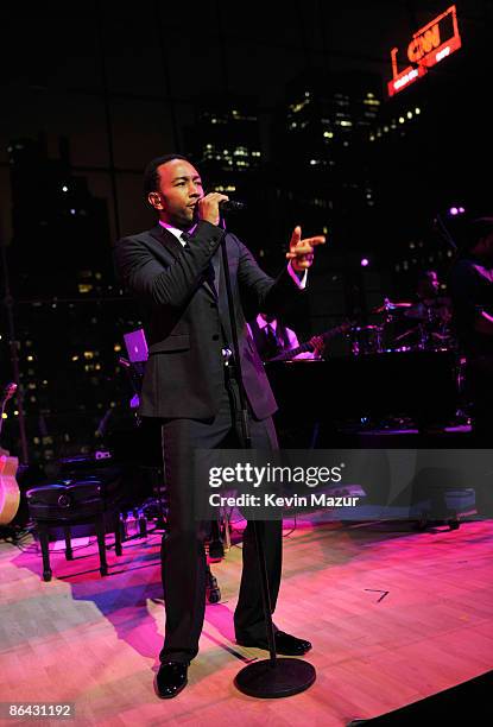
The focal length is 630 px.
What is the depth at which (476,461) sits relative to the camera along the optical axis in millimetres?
4469

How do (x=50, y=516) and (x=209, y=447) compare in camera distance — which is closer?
(x=209, y=447)

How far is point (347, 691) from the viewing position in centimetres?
205

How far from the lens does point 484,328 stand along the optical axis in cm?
407

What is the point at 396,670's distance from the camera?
217cm

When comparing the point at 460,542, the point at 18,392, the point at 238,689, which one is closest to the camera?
the point at 238,689

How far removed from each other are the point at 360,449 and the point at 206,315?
362 centimetres

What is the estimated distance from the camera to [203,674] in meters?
2.33

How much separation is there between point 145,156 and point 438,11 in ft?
20.8

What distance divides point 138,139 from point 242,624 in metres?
7.74

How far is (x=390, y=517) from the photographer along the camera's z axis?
4.81m

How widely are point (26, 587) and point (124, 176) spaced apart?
20.0 ft

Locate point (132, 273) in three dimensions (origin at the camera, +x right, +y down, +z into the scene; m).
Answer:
(-0.41, -0.32, 2.25)

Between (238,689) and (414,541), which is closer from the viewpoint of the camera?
(238,689)

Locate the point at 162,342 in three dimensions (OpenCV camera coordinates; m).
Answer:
(-0.30, -0.07, 2.26)

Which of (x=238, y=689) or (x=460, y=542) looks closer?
(x=238, y=689)

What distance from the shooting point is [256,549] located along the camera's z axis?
2.37m

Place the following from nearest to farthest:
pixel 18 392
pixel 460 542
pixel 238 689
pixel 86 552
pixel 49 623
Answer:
pixel 238 689, pixel 49 623, pixel 460 542, pixel 86 552, pixel 18 392

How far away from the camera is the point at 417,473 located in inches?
188

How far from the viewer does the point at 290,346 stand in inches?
254

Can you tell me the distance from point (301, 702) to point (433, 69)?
460 inches

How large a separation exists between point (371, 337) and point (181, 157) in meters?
6.09

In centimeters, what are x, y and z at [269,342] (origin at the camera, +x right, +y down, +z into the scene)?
(22, -20, 615)
